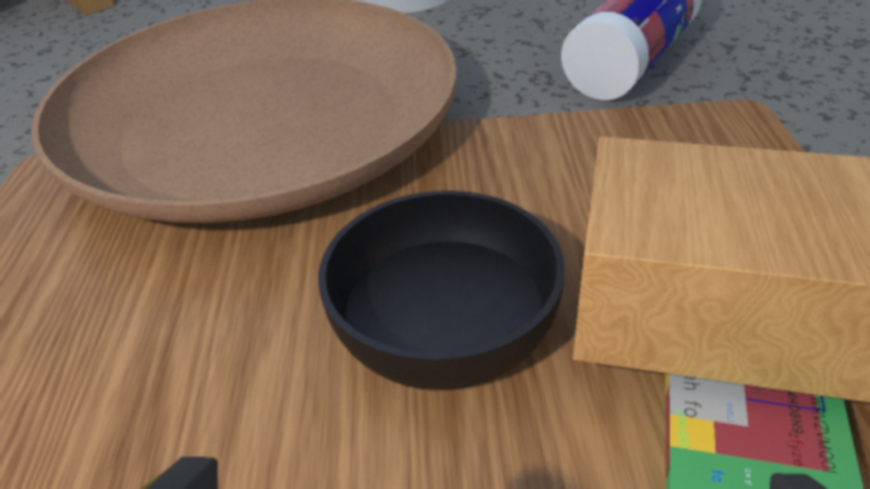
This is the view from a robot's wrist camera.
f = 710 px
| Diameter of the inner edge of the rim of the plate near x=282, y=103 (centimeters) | 23 |
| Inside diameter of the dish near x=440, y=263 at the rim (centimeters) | 9 |
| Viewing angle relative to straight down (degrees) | 49 |
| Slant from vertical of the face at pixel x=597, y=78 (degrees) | 0 |
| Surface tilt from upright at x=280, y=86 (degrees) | 90 |
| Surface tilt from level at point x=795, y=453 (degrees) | 0 |
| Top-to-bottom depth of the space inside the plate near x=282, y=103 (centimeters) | 3 |
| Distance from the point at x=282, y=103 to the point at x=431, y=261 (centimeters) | 18 |
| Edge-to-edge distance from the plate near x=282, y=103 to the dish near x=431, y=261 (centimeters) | 3 |
